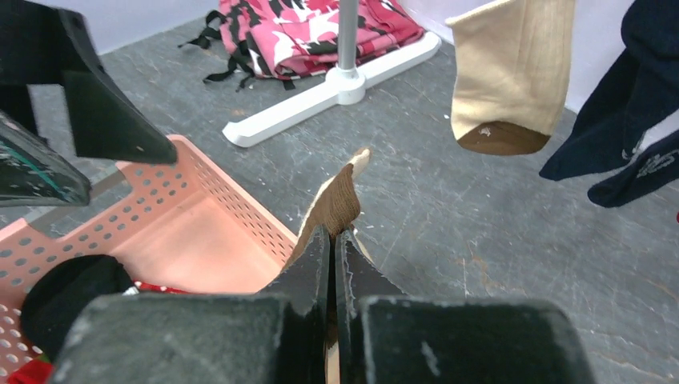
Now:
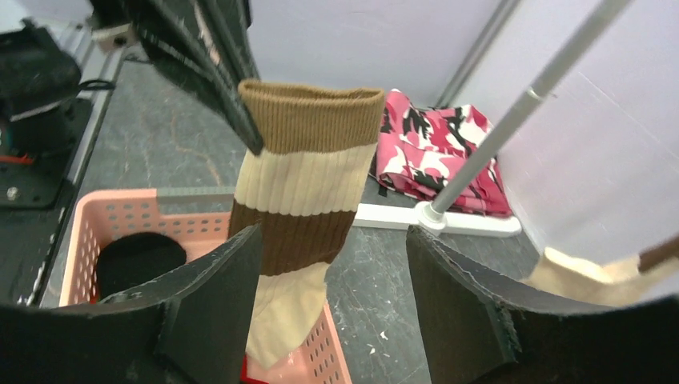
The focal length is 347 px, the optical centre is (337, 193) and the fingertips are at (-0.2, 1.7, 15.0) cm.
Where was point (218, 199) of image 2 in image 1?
[103, 188]
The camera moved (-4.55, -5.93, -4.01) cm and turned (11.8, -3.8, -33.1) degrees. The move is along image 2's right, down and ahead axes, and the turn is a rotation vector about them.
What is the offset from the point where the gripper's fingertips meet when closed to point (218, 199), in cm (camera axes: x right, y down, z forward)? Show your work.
Match in image 1: (103, 188)
Lens distortion: small
Corrected for the turn = (103, 188) rotated by (-11.8, 3.8, 33.1) degrees = (157, 140)
Disparity in x = 157 - 218 = -61 px
Pixels from centre = 157 - 337 = -180 px
Depth = (focal length · move right - pixels from centre · move ahead) / disparity = (347 · (-4.55) - (-180) · (-4.01)) / (-61) = (-1578.85 - 721.8) / (-61) = -2300.65 / (-61) = 37.7 cm
Right of the camera ≈ -13.1 cm
Down from the camera ≈ 0.7 cm
From the fingertips = (right, down, depth) - fingertips = (-13.1, 0.7, 37.7) - (-0.2, 1.7, 15.0) = (-12.9, -1.0, 22.7) cm
Between the fingers? no
